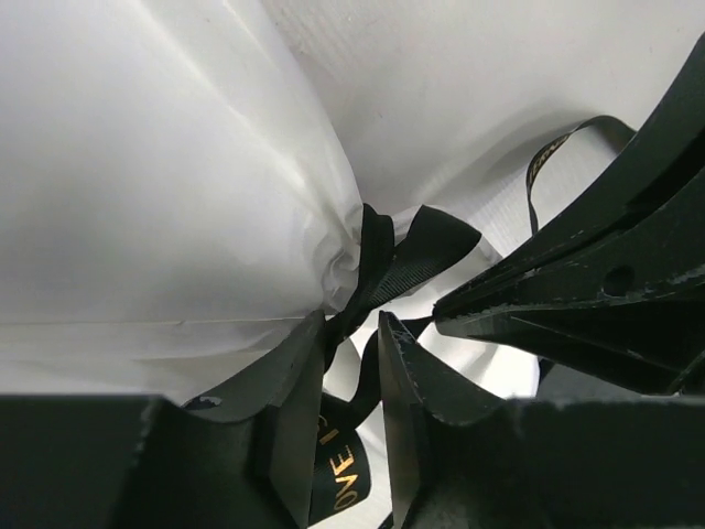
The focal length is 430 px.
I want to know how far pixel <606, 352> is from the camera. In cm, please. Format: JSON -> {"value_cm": 14.6}
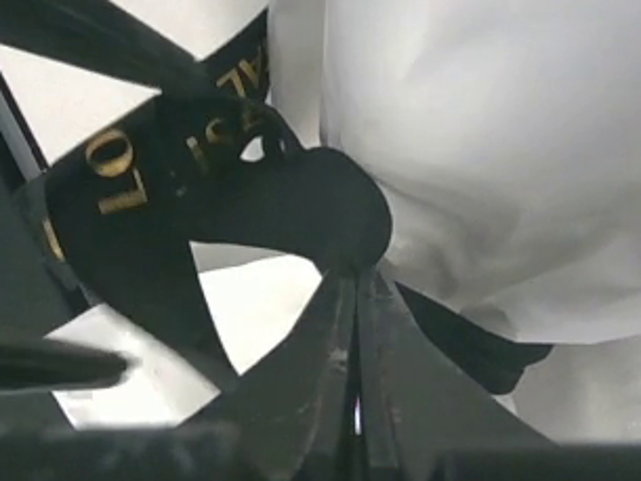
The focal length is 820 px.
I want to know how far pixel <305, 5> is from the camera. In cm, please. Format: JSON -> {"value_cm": 18.1}
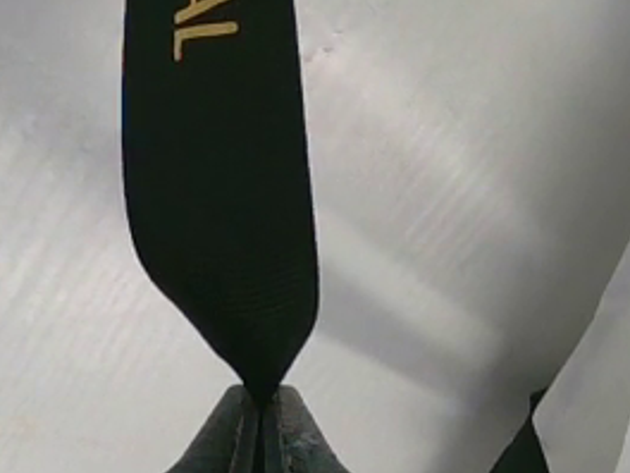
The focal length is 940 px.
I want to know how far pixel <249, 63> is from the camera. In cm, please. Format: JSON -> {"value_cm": 13.5}
